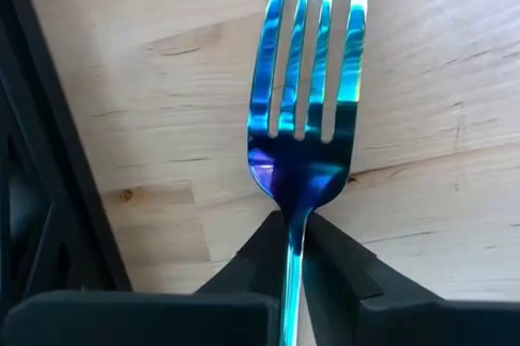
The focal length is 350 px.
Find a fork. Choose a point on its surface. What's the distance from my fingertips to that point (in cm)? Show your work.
Where the fingertips would meet: pixel (283, 223), depth ≈ 11.0 cm
Fork: pixel (299, 169), depth ≈ 9.0 cm
Ahead = object depth - fingertip depth = 9.0 - 11.0 = -2.0 cm
Right of the fingertips ≈ 0.2 cm
Down from the fingertips ≈ -1.8 cm
Distance = √(ahead² + right² + down²) = √((-2.0)² + 0.2² + (-1.8)²) = 2.7 cm
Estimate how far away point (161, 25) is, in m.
0.096
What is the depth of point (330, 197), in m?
0.090
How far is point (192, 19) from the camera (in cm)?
9.4
